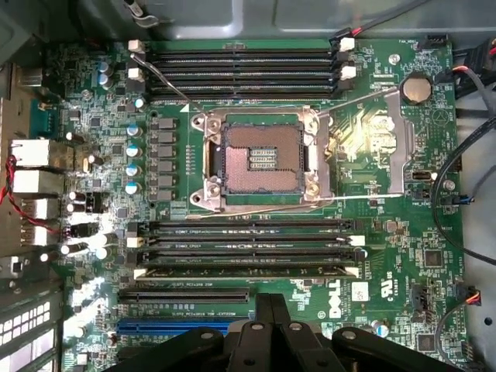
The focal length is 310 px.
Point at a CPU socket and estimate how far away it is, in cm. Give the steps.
Pixel: (267, 164)
Endpoints: (203, 161), (325, 155)
Size in pixels = √((325 - 203)² + (161 - 155)²) = 122 px
True size ≈ 8.5 cm
Depth = focal length · true size / size in pixels = 310 · 8.5 / 122 = 21.6 cm
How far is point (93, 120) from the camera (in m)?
0.224
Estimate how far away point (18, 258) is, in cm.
19.2
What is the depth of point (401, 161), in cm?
16.3
